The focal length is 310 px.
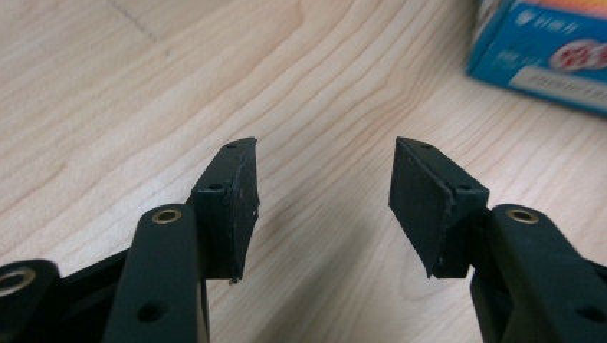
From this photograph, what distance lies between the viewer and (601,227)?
0.399ft

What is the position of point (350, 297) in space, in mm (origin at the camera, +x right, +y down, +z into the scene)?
(16, 44, 109)

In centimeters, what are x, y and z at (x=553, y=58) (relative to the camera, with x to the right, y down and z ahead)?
(9.9, -4.5, 12.3)

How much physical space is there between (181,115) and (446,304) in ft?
0.421

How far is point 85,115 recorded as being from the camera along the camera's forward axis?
134 mm

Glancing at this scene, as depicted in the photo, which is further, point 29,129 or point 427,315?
point 29,129

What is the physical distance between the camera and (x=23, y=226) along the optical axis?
11.5 centimetres

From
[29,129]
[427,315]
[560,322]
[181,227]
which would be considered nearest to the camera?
[560,322]

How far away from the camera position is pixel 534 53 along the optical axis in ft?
0.408

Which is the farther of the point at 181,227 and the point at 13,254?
the point at 13,254

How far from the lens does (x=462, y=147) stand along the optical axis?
0.439 ft

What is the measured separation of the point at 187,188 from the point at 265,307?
0.054 meters

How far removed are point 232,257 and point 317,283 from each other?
4.3cm

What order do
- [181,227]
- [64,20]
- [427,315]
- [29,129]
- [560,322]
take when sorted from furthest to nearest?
[64,20] → [29,129] → [427,315] → [181,227] → [560,322]

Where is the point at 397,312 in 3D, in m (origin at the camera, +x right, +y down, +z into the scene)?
(0.033, 0.049, 0.108)

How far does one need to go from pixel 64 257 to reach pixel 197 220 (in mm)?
73

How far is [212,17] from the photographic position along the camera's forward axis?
157 millimetres

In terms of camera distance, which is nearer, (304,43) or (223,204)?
(223,204)

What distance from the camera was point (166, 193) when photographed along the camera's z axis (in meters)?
0.122

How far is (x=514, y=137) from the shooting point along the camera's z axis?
0.136 meters

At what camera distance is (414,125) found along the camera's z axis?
0.449 feet

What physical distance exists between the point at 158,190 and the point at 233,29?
88mm

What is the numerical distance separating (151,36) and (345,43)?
0.314ft
